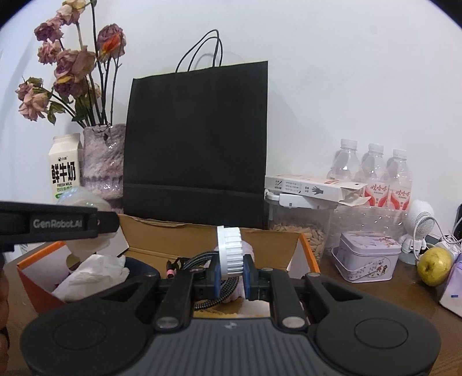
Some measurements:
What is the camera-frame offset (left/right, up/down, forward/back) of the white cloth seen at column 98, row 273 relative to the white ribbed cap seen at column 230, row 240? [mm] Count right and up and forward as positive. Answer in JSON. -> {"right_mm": -150, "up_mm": -53, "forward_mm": 70}
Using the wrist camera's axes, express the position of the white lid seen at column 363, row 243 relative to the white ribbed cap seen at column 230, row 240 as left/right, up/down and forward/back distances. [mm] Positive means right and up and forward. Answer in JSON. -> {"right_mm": 209, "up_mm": -35, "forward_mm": 158}
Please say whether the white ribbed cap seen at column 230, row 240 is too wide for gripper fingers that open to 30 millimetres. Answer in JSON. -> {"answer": false}
